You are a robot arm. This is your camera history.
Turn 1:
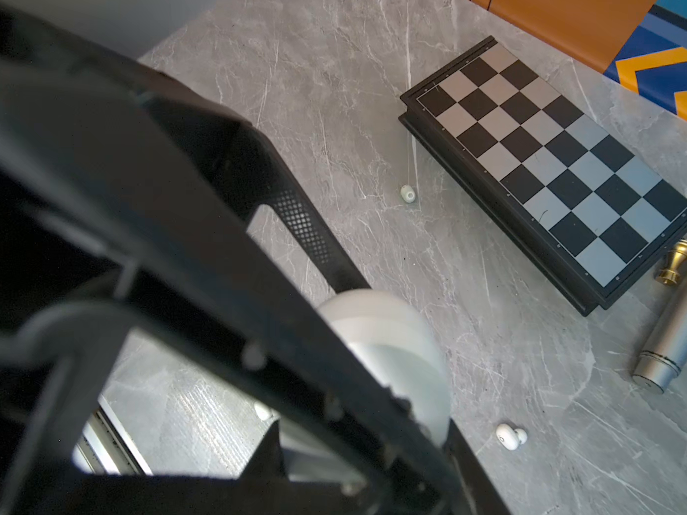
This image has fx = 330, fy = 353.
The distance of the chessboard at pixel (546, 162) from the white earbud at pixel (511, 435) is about 27.2 centimeters.
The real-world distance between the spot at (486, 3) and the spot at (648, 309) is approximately 48.2 centimeters.
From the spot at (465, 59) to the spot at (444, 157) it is 13.0 centimeters.
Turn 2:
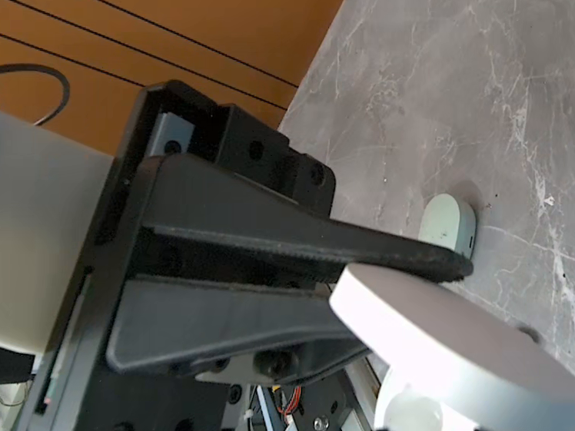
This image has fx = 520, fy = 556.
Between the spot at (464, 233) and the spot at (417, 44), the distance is 20.6 centimeters.
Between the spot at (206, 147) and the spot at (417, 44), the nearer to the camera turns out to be the spot at (206, 147).
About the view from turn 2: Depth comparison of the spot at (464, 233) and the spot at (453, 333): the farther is the spot at (464, 233).
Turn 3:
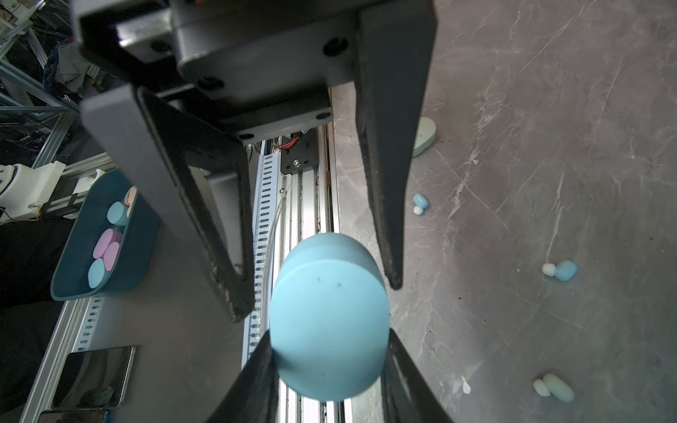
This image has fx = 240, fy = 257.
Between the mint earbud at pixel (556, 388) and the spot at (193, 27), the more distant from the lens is the mint earbud at pixel (556, 388).
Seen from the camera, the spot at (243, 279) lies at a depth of 9.8 centimeters.
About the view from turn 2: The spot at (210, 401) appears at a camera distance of 17.0 centimeters.
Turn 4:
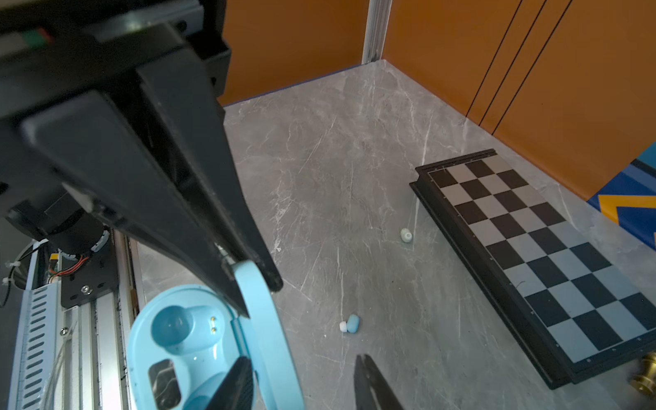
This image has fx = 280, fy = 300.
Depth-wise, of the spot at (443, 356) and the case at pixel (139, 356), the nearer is the case at pixel (139, 356).
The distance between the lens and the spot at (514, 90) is 58.3 centimeters.
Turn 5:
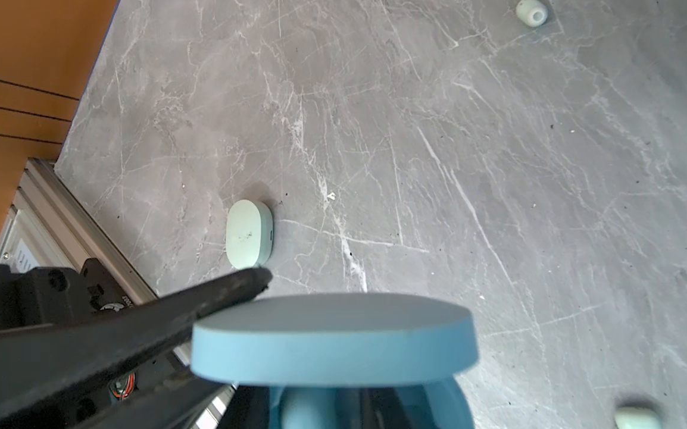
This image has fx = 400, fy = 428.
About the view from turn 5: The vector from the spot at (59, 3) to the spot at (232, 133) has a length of 33.3 centimeters.
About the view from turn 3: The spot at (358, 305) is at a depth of 7.4 centimeters.
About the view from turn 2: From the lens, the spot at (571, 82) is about 31.9 centimeters away.
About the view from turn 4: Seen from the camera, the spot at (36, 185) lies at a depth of 7.5 centimeters.
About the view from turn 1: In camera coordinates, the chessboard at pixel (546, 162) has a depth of 36.0 centimeters.
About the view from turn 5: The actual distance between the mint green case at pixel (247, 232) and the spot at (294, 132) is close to 9.6 centimeters.
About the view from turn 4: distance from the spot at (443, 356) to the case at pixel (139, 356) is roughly 35.3 centimeters
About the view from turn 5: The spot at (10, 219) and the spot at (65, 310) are 61.5 centimeters apart.
